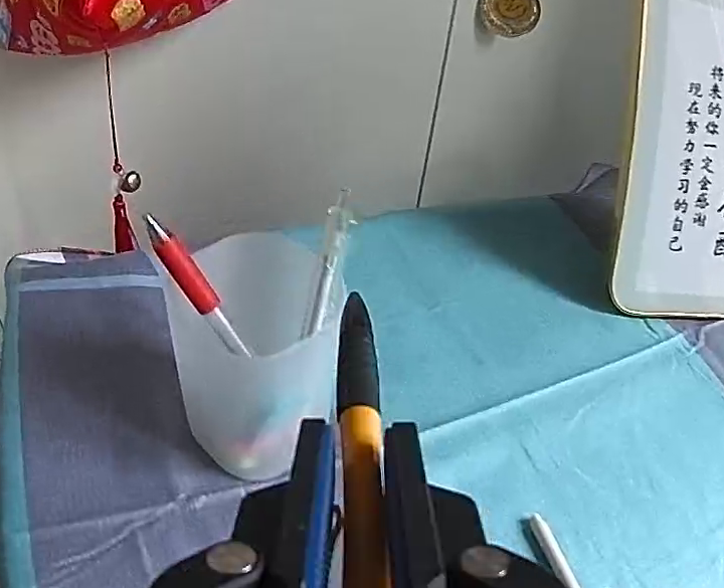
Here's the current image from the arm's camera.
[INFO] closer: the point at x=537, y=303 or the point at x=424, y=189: the point at x=537, y=303
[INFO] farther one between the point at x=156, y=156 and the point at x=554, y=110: the point at x=554, y=110
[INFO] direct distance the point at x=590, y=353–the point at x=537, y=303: 5.3 centimetres
